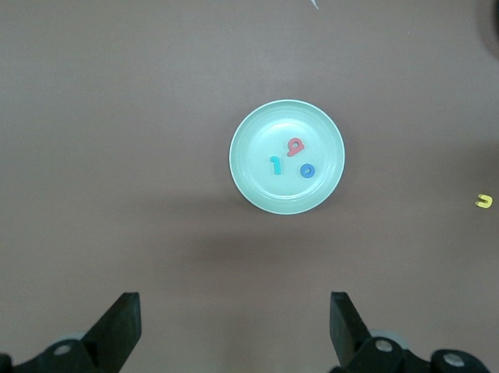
My hand camera: how far up or down to the green plate at (284, 177) from my aim?
1: down 26 mm
2: up 26 mm
2
How far is the green plate at (284, 177) laterally from where the fingertips are?
1: right 59 mm
2: left 59 mm
1
how much further does the gripper need to advance to be level with the green plate at (284, 177)
1: 746 mm
2: 413 mm
2
